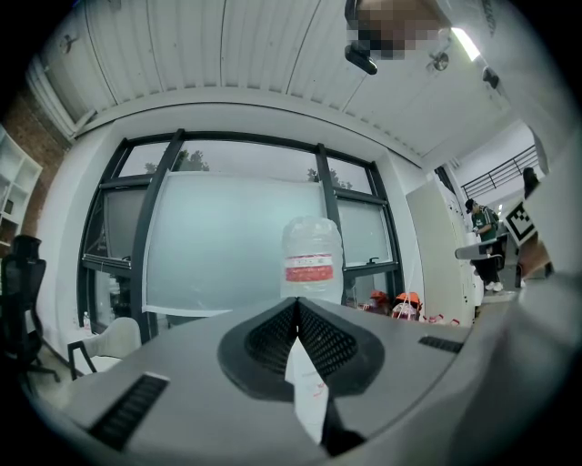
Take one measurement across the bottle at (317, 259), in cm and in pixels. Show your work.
Actual span ≈ 24.9 cm
Opposite edges: (282, 259), (341, 260)
Span in the image = √((341 − 282)² + (260 − 259)²) = 59 px
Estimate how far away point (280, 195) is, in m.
1.27
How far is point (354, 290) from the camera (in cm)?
143.1
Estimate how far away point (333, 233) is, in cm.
55.6
